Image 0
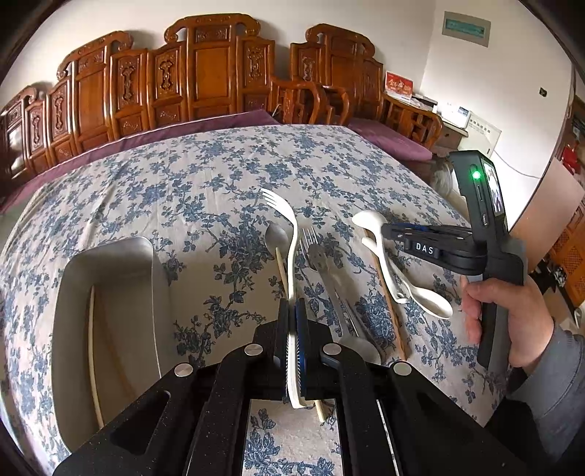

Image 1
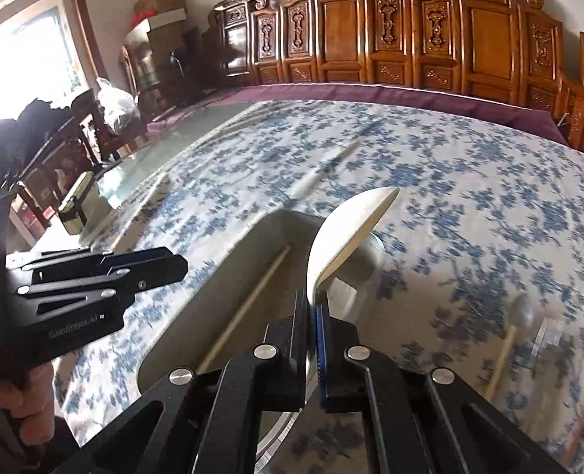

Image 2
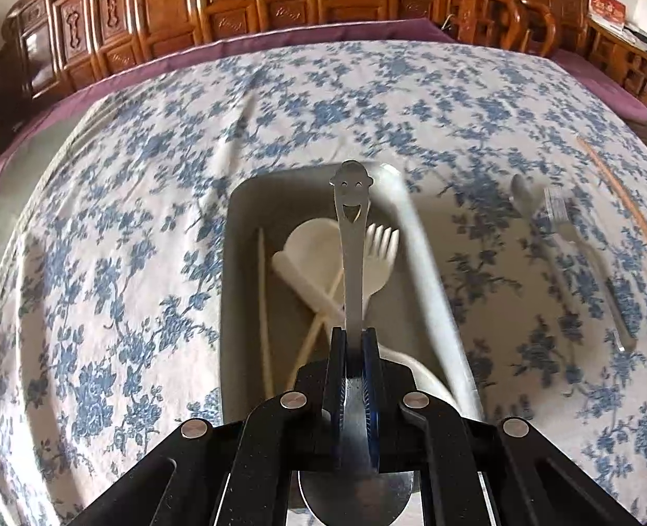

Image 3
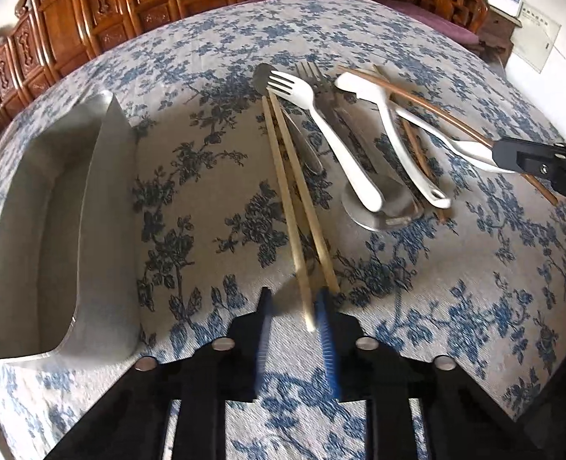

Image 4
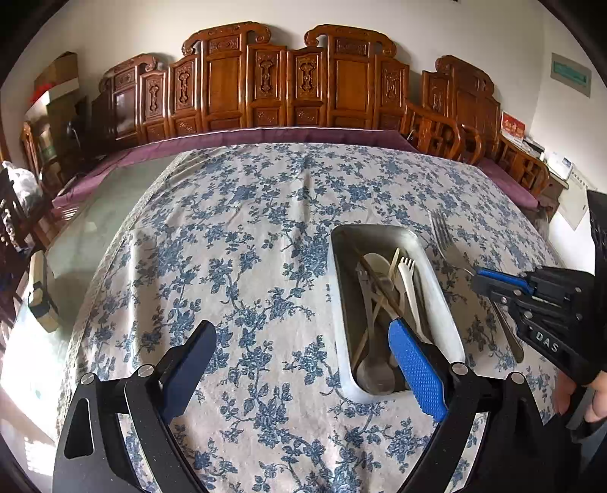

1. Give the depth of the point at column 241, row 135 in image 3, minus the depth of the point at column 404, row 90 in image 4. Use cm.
-81.0 centimetres
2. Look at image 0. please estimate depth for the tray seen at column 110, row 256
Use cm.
Roughly 18.4 centimetres
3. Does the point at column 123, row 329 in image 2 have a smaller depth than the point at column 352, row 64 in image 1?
Yes
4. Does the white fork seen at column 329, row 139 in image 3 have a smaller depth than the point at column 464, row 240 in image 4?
Yes
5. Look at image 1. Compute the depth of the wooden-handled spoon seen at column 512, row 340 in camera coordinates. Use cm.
Roughly 16.1 centimetres
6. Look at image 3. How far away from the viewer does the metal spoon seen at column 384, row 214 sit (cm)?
Roughly 14.7 centimetres
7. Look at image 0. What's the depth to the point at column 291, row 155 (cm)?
Roughly 45.7 centimetres
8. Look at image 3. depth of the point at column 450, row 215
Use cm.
Roughly 14.7 centimetres
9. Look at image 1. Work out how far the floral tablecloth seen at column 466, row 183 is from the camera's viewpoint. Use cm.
Roughly 30.8 centimetres
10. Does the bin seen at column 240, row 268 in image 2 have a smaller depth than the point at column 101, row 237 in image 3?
No
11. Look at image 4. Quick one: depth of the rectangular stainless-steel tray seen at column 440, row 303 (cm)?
Roughly 22.5 centimetres
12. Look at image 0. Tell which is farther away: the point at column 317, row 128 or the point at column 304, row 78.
The point at column 304, row 78
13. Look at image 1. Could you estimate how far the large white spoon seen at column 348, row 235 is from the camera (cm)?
Roughly 12.5 centimetres
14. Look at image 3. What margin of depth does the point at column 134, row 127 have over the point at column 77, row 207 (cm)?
Roughly 4.3 centimetres
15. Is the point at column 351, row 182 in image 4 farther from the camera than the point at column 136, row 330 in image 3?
Yes
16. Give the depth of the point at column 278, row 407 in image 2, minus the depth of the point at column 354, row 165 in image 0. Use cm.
-38.7 centimetres
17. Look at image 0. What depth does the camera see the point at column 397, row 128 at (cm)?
Roughly 121.7 centimetres
